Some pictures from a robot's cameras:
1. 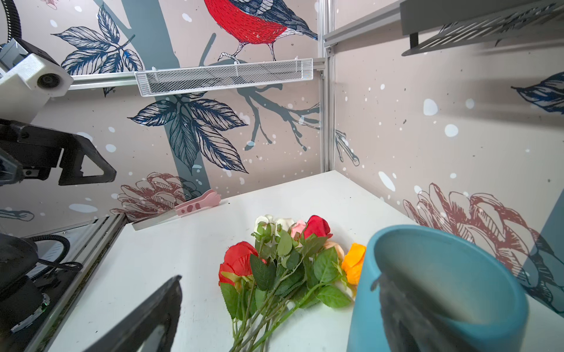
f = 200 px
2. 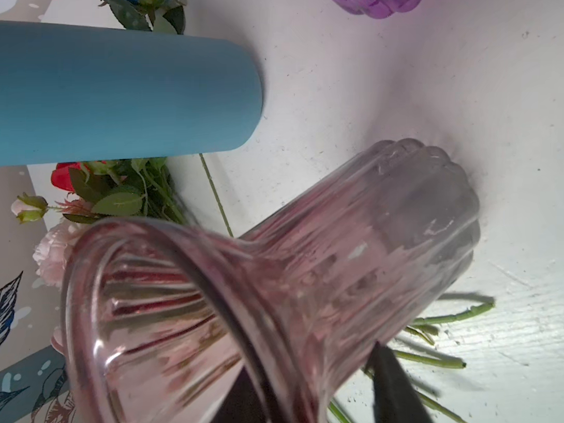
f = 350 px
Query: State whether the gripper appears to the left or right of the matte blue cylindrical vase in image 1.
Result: left
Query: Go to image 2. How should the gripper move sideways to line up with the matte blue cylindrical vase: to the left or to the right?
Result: left
